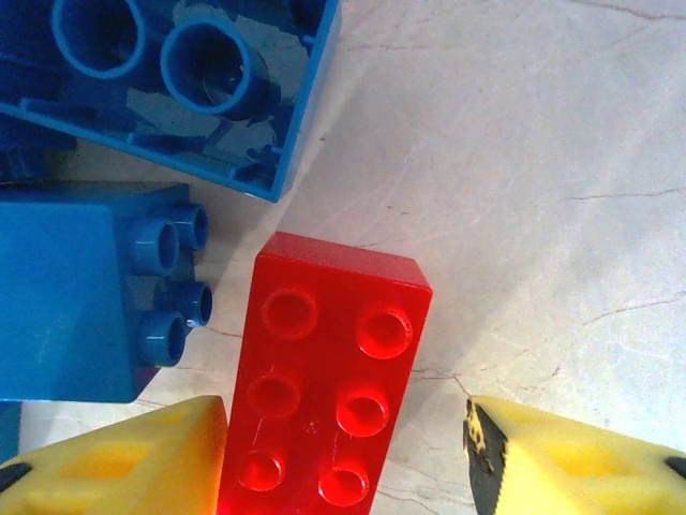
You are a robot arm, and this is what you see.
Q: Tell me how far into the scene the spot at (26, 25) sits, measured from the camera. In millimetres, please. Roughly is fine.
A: 64 mm
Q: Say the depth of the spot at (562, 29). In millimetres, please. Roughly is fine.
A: 79 mm
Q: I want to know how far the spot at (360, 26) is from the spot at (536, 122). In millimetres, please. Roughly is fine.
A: 39 mm
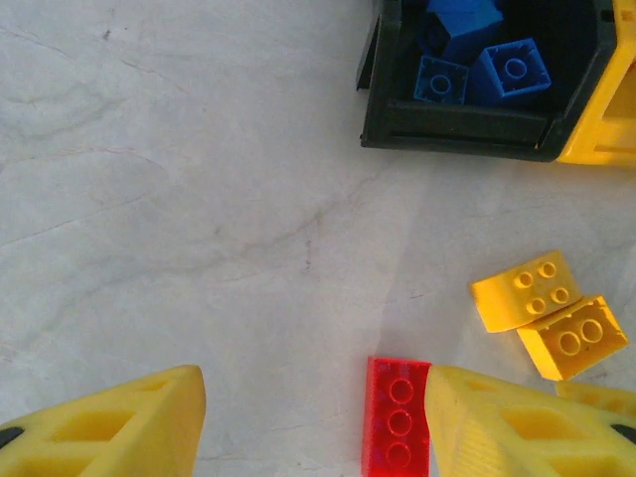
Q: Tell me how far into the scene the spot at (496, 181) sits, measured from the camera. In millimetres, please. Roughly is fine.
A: 260 mm
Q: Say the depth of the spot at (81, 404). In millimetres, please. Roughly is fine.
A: 70 mm
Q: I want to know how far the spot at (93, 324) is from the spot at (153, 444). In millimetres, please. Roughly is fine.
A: 187 mm
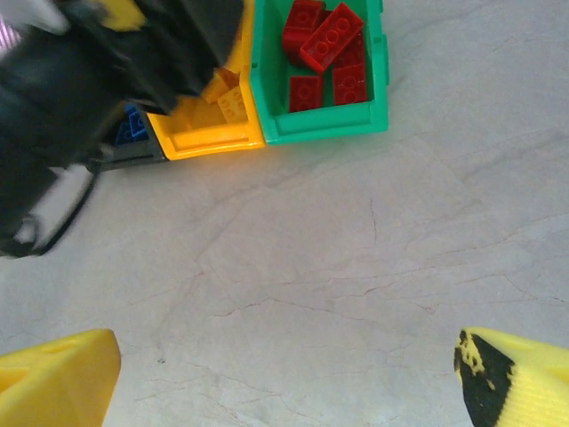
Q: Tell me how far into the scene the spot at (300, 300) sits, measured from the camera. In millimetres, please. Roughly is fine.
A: 332 mm
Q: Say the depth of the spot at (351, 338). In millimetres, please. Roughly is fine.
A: 307 mm
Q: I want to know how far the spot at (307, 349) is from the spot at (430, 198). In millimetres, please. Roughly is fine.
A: 177 mm
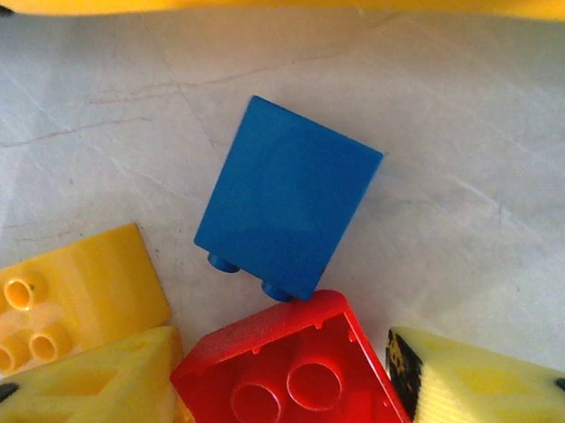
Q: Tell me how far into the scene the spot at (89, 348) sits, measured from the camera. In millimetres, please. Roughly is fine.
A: 94 mm
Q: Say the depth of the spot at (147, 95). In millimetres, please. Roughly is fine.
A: 98 mm
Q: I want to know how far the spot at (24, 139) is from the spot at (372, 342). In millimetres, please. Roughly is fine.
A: 122 mm
